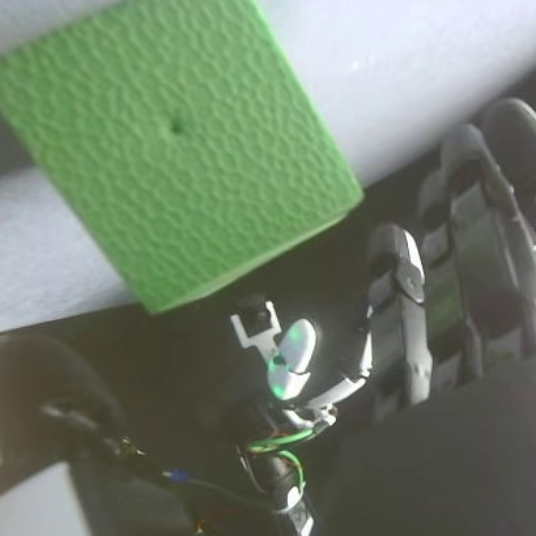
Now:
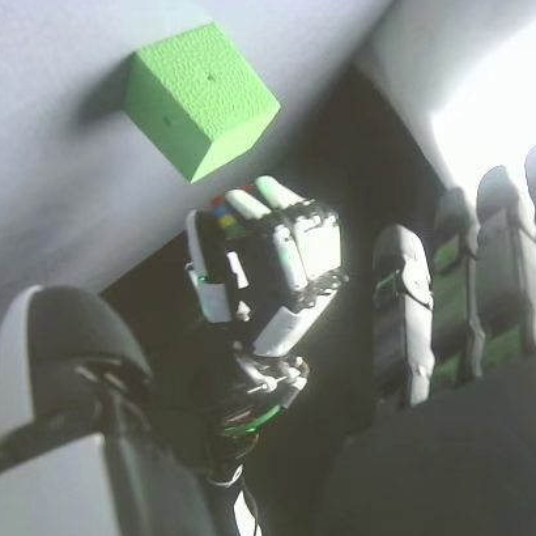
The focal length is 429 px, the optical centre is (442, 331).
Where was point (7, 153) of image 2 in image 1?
hidden
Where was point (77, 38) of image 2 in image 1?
[308, 29]
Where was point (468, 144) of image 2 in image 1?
out of view
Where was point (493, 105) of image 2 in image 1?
out of view
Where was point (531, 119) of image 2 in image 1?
out of view
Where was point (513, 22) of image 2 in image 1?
out of view
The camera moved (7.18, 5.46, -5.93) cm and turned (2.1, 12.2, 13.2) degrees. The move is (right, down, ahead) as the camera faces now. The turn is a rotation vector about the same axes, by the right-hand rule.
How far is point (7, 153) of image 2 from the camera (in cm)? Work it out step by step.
Same point in image 1: hidden, so can't triangulate
Estimated depth: about 22.0 cm
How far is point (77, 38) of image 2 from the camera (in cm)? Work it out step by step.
Same point in image 1: (308, 29)
Lens distortion: too large to triangulate
Estimated depth: about 19.0 cm
